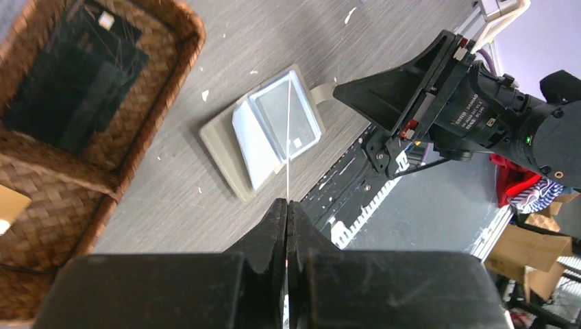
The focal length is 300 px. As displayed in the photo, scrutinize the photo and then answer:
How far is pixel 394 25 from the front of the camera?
0.452m

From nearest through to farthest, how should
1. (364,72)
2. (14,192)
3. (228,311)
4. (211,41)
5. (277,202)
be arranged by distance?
(228,311) → (277,202) → (14,192) → (211,41) → (364,72)

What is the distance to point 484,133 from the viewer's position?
0.258 metres

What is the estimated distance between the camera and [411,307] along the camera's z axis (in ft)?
0.098

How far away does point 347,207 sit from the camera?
46.8cm

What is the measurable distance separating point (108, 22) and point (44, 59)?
6.0cm

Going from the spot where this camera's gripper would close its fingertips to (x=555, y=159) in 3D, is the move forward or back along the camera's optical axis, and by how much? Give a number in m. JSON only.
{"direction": "forward", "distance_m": 0.036}

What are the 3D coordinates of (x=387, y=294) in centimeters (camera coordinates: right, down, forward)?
(1.0, 1.3, 3.1)

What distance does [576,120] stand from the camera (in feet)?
0.588

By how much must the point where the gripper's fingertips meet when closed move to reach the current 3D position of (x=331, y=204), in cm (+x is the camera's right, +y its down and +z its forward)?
(6.6, 4.0, 30.4)

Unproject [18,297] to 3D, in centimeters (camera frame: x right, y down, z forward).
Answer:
(-20.3, 9.7, 21.8)

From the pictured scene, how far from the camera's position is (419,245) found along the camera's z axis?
23.67 inches

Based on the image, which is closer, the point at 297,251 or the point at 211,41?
the point at 297,251

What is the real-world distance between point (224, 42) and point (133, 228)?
0.220 meters

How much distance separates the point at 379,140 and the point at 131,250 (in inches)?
14.56

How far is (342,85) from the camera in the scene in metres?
0.315

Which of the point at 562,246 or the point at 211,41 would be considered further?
the point at 562,246

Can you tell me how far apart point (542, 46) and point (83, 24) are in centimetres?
73.1

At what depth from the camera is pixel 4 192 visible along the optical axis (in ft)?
0.790

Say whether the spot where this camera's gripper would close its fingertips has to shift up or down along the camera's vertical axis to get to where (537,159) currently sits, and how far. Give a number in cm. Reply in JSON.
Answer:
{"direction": "up", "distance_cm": 2.3}

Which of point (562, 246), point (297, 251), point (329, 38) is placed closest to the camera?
point (297, 251)

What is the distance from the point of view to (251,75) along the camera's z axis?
344mm

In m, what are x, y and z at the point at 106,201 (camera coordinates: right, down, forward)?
(-0.153, 0.029, 0.245)

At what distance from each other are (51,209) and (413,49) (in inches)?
20.75

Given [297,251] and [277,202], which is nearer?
[297,251]

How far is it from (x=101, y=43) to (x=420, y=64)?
28.2 centimetres

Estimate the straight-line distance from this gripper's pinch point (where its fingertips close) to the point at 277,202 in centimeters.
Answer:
1.8
